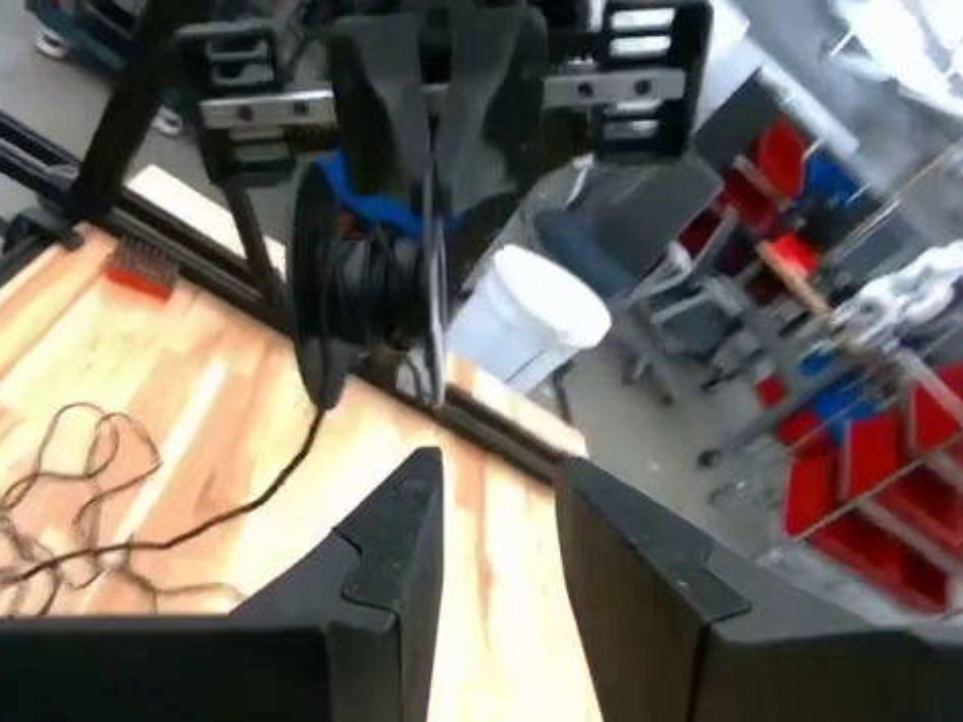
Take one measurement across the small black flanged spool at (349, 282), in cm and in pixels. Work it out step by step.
True size ~ 3.6 cm
Opposite edges: (290, 289), (427, 274)
Apparent size = sqrt((427 - 290)**2 + (289 - 274)**2) = 138 px
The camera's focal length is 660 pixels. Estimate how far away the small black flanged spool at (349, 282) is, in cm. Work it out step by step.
Distance = focal length * true size / apparent size = 660 * 3.6 / 138 = 17.2 cm
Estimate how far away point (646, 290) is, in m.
3.146
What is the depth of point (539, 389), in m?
2.908
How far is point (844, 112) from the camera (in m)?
4.571
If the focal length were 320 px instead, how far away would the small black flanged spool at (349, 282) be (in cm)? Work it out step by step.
Distance = focal length * true size / apparent size = 320 * 3.6 / 138 = 8.3 cm
